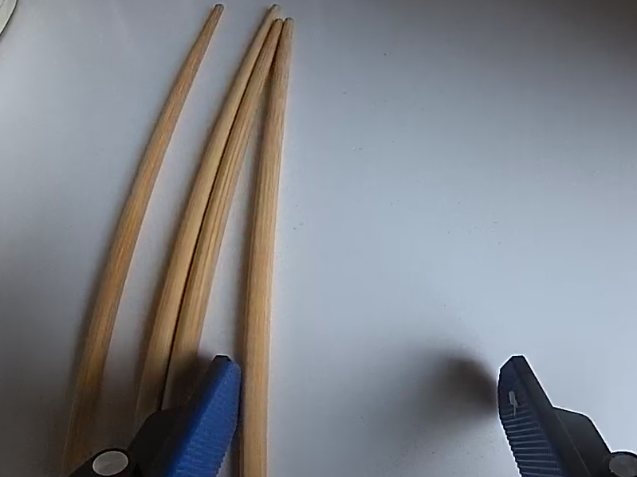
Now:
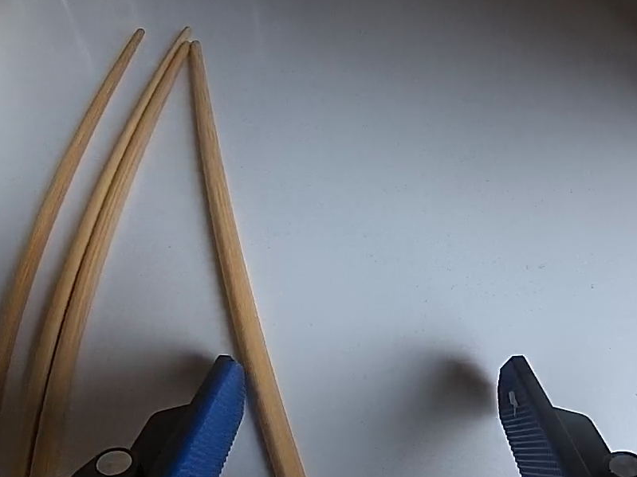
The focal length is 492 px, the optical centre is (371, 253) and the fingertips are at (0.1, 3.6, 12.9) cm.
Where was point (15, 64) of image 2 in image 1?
[62, 40]
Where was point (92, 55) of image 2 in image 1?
[133, 34]
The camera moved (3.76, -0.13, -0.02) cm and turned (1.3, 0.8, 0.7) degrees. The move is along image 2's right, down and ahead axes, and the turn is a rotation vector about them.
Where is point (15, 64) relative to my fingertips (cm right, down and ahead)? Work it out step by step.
Match in image 1: (62, 40)
Lens distortion: too large to triangulate
Depth ≈ 20.0 cm
Right of the camera ≈ -19.4 cm
Down from the camera ≈ -10.3 cm
Offset = (right, down, depth) - fingertips = (-19.4, -10.3, 20.0) - (0.1, 3.6, 12.9) = (-19.5, -13.9, 7.1) cm
Between the fingers? no
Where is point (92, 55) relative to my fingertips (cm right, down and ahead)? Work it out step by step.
Match in image 1: (133, 34)
Lens distortion: too large to triangulate
Depth ≈ 19.8 cm
Right of the camera ≈ -13.7 cm
Down from the camera ≈ -9.7 cm
Offset = (right, down, depth) - fingertips = (-13.7, -9.7, 19.8) - (0.1, 3.6, 12.9) = (-13.8, -13.3, 6.9) cm
Between the fingers? no
